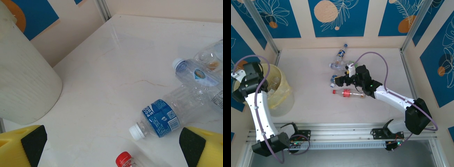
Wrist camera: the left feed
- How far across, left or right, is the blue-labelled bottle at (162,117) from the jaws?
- 0.090 metres right or so.
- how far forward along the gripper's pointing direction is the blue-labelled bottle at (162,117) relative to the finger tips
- About 0.123 metres, forward only.
